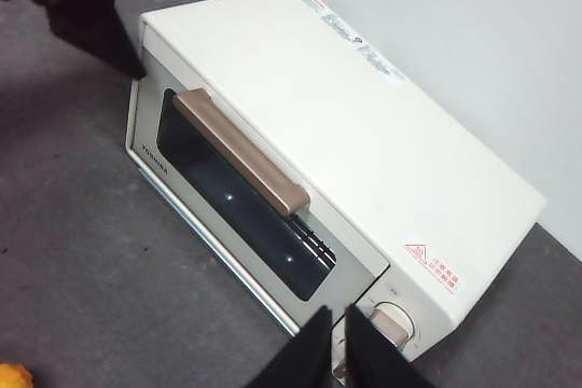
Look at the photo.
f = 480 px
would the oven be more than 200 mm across yes
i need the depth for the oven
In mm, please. 415
